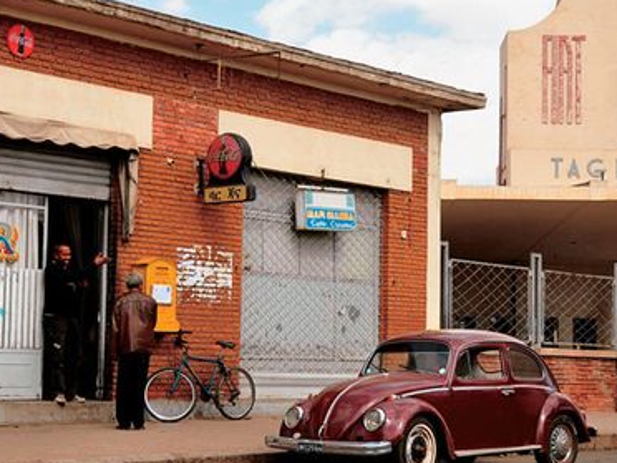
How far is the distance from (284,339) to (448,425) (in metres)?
6.58

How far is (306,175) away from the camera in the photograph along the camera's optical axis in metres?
20.1

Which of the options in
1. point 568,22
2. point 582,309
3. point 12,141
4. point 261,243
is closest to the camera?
point 12,141

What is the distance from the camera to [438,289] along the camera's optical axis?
875 inches

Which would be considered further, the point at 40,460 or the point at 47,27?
the point at 47,27

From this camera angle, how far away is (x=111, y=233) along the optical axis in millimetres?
17847

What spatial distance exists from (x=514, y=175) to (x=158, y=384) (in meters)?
20.7

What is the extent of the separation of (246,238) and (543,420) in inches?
241

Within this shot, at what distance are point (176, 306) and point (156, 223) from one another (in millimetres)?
1119

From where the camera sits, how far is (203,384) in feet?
59.9

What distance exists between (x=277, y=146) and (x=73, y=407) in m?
4.93

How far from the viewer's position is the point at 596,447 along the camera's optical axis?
18657 millimetres

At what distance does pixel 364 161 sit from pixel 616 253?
17858mm

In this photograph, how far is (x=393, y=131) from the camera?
21567 mm

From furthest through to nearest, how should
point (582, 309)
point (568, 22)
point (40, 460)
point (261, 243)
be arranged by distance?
point (568, 22), point (582, 309), point (261, 243), point (40, 460)

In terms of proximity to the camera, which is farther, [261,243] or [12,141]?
[261,243]

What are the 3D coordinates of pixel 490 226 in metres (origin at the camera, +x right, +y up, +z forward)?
(4.37, 0.12, 33.75)

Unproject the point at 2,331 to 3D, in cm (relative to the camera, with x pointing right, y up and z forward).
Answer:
(-363, -118, 1663)

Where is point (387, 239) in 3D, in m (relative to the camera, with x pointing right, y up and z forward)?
(1.20, -0.13, 21.40)

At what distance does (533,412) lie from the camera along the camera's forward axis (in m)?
14.6

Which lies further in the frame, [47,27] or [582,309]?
[582,309]

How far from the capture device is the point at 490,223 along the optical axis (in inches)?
1310

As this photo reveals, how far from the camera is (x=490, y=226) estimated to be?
33745 mm
